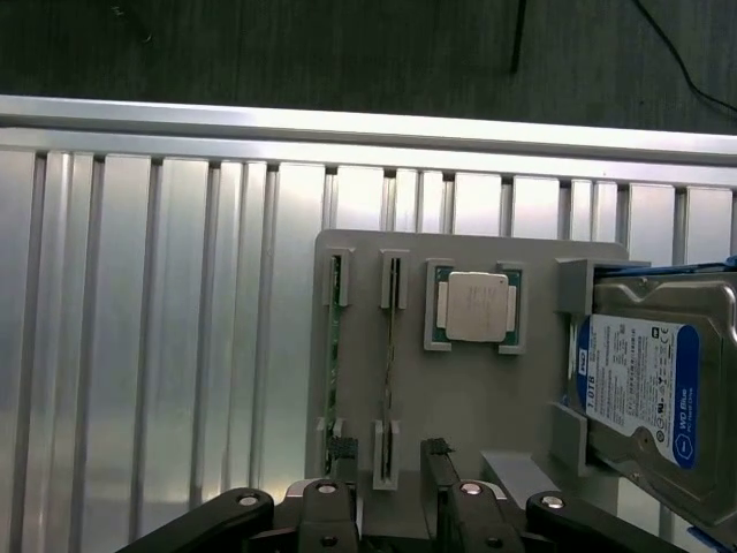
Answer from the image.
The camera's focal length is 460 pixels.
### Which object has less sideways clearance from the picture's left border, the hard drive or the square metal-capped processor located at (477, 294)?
The square metal-capped processor

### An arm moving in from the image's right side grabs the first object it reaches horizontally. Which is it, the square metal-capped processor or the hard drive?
The hard drive

